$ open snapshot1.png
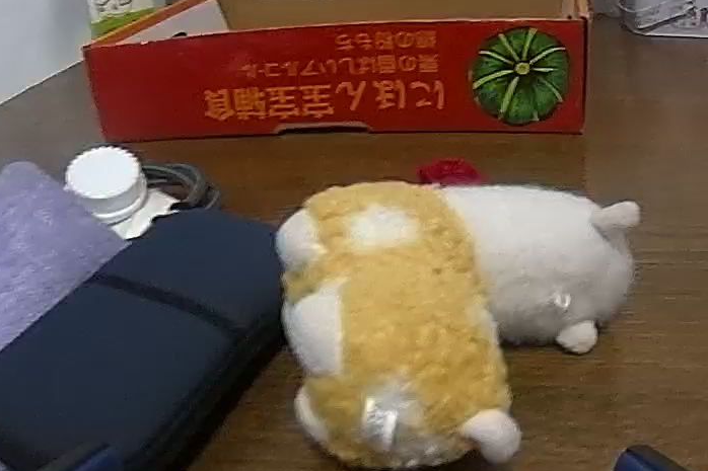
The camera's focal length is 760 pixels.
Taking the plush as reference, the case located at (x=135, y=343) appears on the left side in the photo.
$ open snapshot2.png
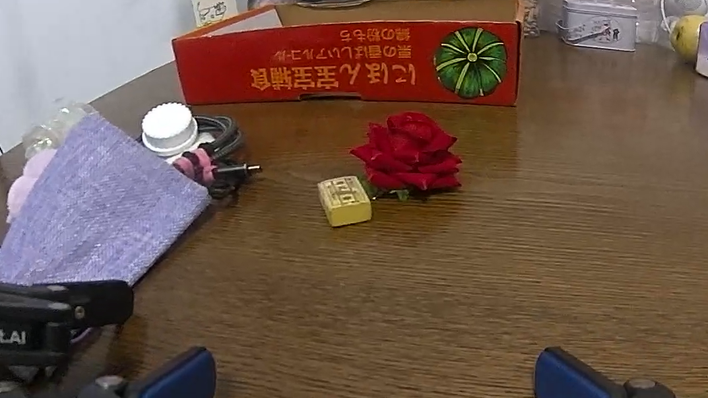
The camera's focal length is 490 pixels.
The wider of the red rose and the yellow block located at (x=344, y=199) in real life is the red rose.
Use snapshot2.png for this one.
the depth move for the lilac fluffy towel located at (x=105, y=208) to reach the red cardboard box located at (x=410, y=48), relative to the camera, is farther
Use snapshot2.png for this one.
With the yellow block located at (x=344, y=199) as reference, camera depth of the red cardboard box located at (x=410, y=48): farther.
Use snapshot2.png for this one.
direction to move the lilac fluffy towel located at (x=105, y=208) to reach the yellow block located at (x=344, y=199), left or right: right
